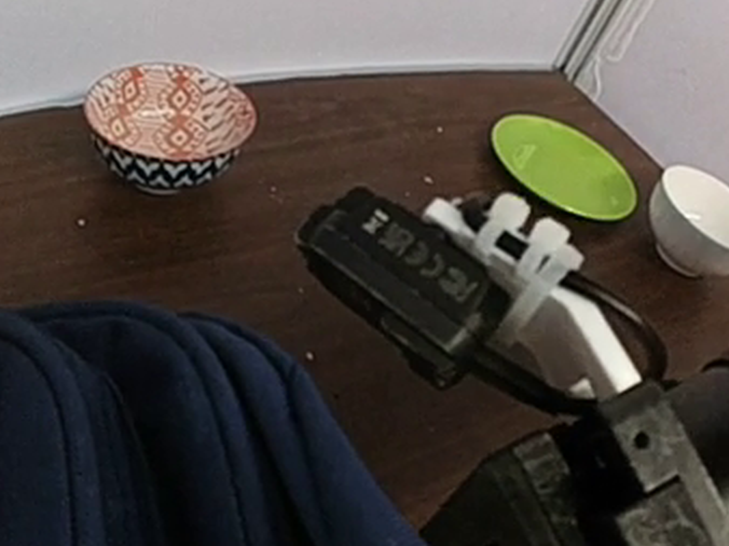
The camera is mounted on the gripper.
### How far away does the green plate at (564, 162) sit from the point where this was shot, in mm? Just the number.
686

### How far away does the orange patterned bowl at (167, 119) sit from the point where this was shot, in mm? Just the number.
529

### How far away does the spot at (723, 35) sit from the point where this was shot, in mm? Just the number.
741

### How far away does the spot at (454, 91) sit from the point where this was shot, in mm? Just the number.
737

### How far away does the spot at (369, 80) sit from the point where this was shot, in mm? Just the number.
700

### How far away does the spot at (76, 288) sit from the point where this was shot, in mm? Just the number.
426

### Guess how far the spot at (225, 100) is from the lens. (Unit: mm) Just the number.
519

### For this image, determine the depth of the spot at (417, 199). (Unit: mm) Just the number.
582

